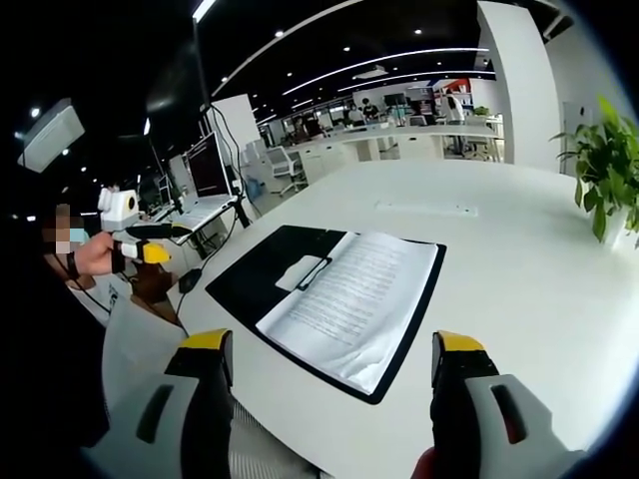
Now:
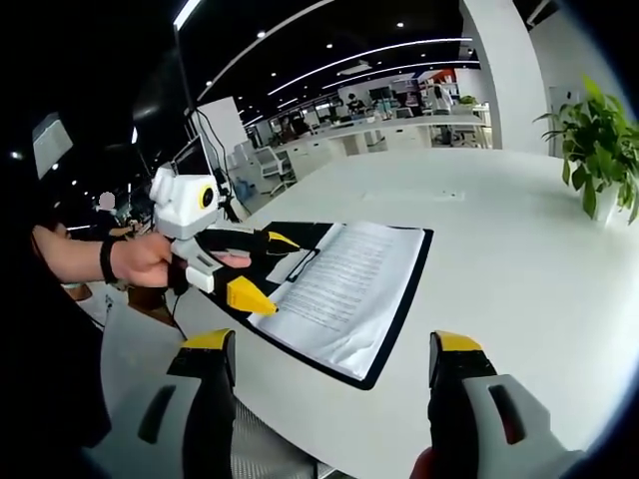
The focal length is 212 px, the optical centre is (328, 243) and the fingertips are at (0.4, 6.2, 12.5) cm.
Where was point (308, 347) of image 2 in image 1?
[317, 359]
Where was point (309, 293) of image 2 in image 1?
[320, 304]
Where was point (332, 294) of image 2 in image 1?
[344, 307]
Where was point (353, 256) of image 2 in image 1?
[366, 268]
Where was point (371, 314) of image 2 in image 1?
[382, 329]
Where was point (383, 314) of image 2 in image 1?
[395, 330]
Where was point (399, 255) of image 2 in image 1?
[413, 270]
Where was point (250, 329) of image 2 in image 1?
[258, 336]
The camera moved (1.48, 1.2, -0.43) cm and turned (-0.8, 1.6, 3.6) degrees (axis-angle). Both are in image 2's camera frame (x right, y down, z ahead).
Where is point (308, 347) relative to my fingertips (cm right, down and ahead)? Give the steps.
Match in image 1: (317, 359)
Lens distortion: too large to triangulate
Estimated depth ≈ 25.0 cm
Right of the camera ≈ -2.6 cm
Down from the camera ≈ 13.5 cm
Offset = (right, down, depth) − fingertips = (-2.6, 13.5, 25.0) − (0.4, 6.2, 12.5) = (-3.0, 7.3, 12.5) cm
Would the fingertips close on that exact spot? no
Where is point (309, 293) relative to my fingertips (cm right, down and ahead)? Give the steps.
Match in image 1: (320, 304)
Lens distortion: small
With the camera's turn undone = (320, 304) rotated by (0.8, -1.6, -3.6) degrees = (318, 301)
Parallax in x = 318 − 309 = 9 px, too small to triangulate
Estimated depth ≈ 33.0 cm
Right of the camera ≈ -3.1 cm
Down from the camera ≈ 8.0 cm
Offset = (right, down, depth) − fingertips = (-3.1, 8.0, 33.0) − (0.4, 6.2, 12.5) = (-3.5, 1.8, 20.5) cm
Would the fingertips close on that exact spot? no
